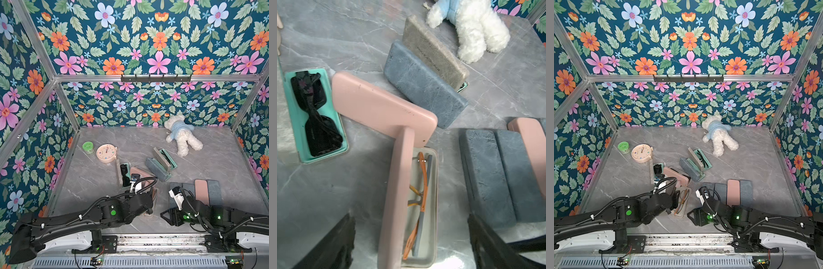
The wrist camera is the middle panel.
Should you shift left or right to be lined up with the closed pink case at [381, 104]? left
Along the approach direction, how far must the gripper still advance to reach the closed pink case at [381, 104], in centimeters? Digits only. 15.3
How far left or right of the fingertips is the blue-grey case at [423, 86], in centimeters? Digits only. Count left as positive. -1.4
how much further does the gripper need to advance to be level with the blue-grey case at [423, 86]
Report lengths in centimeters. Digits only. 20.7
